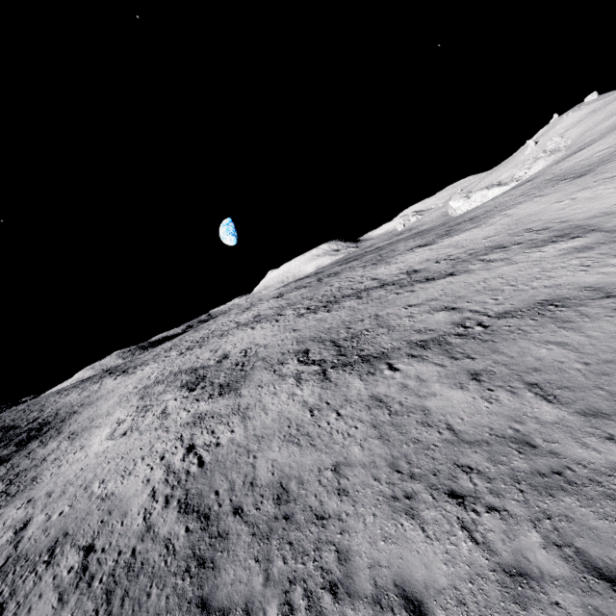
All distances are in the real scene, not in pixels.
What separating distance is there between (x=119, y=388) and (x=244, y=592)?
49066 millimetres

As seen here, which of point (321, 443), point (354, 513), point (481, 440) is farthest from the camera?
point (321, 443)

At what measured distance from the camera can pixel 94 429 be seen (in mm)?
31188

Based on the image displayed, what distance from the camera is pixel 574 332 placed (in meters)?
13.9

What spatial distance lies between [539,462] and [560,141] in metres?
96.3

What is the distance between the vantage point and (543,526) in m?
7.48

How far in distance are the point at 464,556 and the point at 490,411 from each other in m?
5.45

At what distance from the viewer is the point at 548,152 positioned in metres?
73.7

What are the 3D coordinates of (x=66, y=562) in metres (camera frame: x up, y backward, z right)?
(-10.38, -12.56, -9.83)

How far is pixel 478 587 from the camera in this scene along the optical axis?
22.5 ft

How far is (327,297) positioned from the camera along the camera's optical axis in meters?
41.7

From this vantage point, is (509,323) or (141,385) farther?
(141,385)

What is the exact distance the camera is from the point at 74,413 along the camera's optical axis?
4456 cm

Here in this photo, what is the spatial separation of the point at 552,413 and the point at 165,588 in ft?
45.3

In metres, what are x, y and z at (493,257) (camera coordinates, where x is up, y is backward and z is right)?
(4.48, -27.33, 16.44)

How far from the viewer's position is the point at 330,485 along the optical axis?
11.0 meters

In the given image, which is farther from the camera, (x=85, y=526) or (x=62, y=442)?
(x=62, y=442)

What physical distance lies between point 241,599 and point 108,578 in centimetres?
596

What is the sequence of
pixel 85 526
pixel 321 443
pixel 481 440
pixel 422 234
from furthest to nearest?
1. pixel 422 234
2. pixel 85 526
3. pixel 321 443
4. pixel 481 440

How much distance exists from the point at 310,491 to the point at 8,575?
46.7ft

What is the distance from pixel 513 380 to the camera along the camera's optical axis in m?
12.5

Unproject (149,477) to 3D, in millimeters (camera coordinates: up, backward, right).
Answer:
(-8911, -16156, -8305)
